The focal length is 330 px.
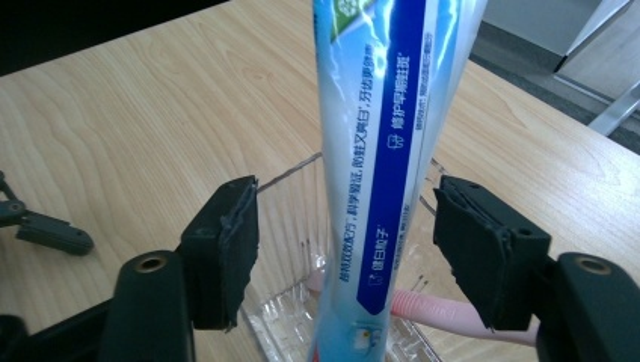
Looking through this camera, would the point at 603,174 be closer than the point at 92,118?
Yes

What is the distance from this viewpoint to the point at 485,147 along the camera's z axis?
0.284 m

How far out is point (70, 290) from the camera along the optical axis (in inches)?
8.38

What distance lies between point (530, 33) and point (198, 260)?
1.656 m

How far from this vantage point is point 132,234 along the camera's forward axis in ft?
0.775

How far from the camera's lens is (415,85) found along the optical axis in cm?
8.0

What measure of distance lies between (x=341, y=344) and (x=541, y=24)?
160.4 cm

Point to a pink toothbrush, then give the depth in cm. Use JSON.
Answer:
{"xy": [444, 308], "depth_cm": 13.0}

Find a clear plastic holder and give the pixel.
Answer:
[295,204]

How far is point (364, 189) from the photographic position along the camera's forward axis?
0.088 m

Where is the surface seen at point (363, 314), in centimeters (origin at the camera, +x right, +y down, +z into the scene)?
(1.3, 3.9, 9.7)

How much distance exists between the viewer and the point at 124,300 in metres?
0.057

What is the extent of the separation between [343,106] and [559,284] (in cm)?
6.0

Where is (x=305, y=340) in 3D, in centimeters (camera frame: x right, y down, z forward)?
(-0.8, 9.4, 19.4)

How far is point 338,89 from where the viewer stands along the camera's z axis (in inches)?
3.27

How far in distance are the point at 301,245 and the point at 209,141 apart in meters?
0.160

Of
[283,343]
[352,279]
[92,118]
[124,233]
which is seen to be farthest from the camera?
[92,118]

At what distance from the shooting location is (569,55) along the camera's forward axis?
4.211 feet

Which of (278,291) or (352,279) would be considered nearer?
(352,279)
